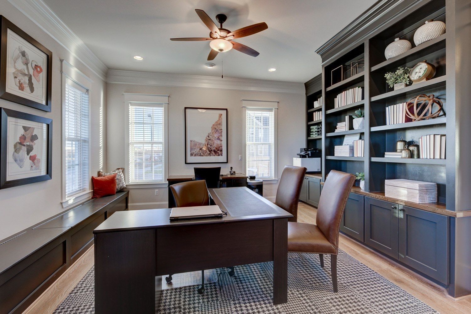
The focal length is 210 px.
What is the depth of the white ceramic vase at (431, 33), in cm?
207.2
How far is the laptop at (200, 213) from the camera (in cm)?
158.2
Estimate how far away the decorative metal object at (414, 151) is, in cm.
227.1
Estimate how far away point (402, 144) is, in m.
2.477
